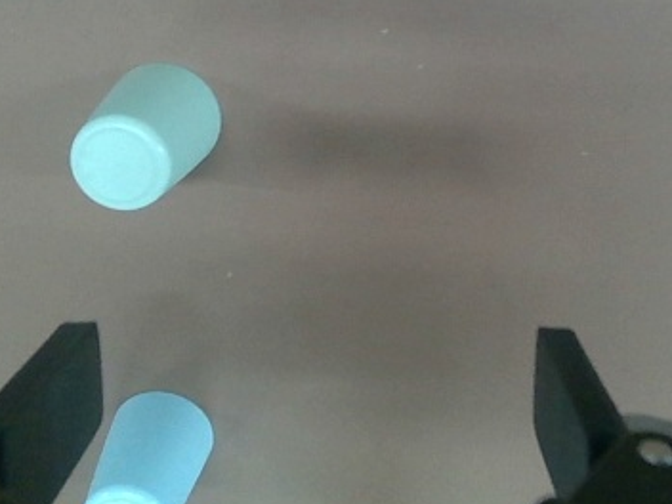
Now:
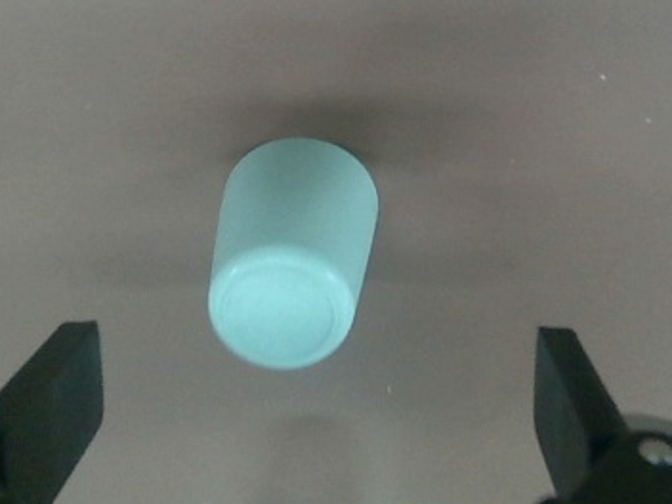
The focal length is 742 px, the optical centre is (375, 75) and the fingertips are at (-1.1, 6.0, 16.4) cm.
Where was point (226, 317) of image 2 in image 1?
[79, 165]
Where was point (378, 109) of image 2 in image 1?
[221, 47]
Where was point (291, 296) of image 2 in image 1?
[127, 155]
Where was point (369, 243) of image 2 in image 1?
[210, 146]
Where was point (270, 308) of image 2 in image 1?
[109, 160]
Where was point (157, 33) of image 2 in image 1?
out of view
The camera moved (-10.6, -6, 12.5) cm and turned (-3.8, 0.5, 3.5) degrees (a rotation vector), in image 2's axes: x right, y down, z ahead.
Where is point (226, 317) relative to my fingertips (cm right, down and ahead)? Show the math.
Same point in image 1: (79, 165)
Lens distortion: small
With the camera's turn undone = (79, 165) rotated by (3.8, -0.5, -3.5) degrees = (78, 134)
Disparity in y = 134 - 317 = -183 px
Pixels from centre = 134 - 75 = 59 px
Depth = (focal length × move down - pixels from centre × move ahead) / disparity = (742 × (-6) - 59 × 12.5) / (-183) = (-4452 - 737.5) / (-183) = -5189.5 / (-183) = 28.4 cm
Right of the camera = (x - centre x) × depth / focal length = (226 - 375) × 28.4 / 742 = -5.7 cm
Down from the camera = (y - centre y) × depth / focal length = (317 - 75) × 28.4 / 742 = 9.3 cm
From the fingertips = (right, down, depth) - fingertips = (-5.7, 9.3, 28.4) - (-1.1, 6.0, 16.4) = (-4.6, 3.3, 12.0) cm
Between the fingers? no
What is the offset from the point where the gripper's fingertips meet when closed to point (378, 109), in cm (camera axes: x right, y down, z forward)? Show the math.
Same point in image 1: (221, 47)
Lens distortion: small
With the camera's turn undone = (221, 47) rotated by (3.8, -0.5, -3.5) degrees = (211, 7)
Disparity in x = 211 - 378 = -167 px
Pixels from centre = 211 - 375 = -164 px
Depth = (focal length × move right - pixels from centre × move ahead) / disparity = (742 × (-10.6) - (-164) × 12.5) / (-167) = (-7865.2 - (-2050)) / (-167) = -5815.2 / (-167) = 34.8 cm
Right of the camera = (x - centre x) × depth / focal length = (378 - 375) × 34.8 / 742 = 0.1 cm
Down from the camera = (y - centre y) × depth / focal length = (109 - 75) × 34.8 / 742 = 1.6 cm
From the fingertips = (right, down, depth) - fingertips = (0.1, 1.6, 34.8) - (-1.1, 6.0, 16.4) = (1.2, -4.4, 18.4) cm
Between the fingers? no
